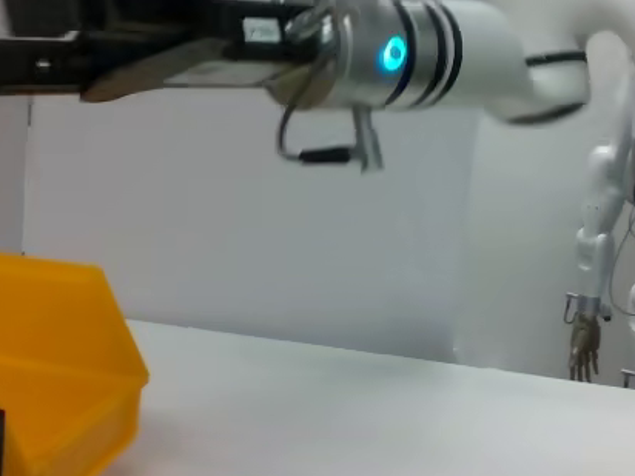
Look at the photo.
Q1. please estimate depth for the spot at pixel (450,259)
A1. 82.6 centimeters

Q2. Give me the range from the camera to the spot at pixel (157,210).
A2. 83.7 centimeters

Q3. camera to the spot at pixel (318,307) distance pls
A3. 84.5 centimeters

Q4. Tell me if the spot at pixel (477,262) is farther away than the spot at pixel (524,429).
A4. yep

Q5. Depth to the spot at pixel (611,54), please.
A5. 225.7 centimeters

